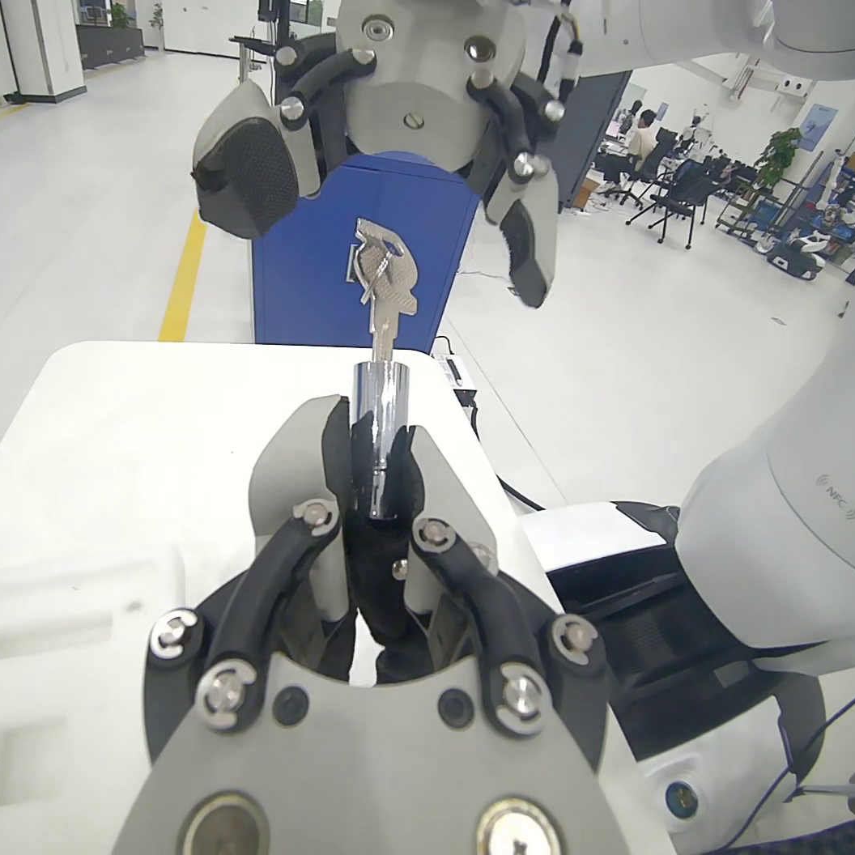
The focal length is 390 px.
**Question:** Considering the gripper fingers open to 3.9 centimeters, is the chrome cylinder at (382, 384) narrow enough to fit between them? Write 1 for yes and 0 for no.
**Answer:** 1

**Question:** Express, in the camera's frame, the shift needed to bring the chrome cylinder at (382, 384) to the location of the silver key at (385, 268): left/right, up/down, forward/back.
**Answer:** 0.1 centimeters right; 3.9 centimeters up; 0.7 centimeters forward

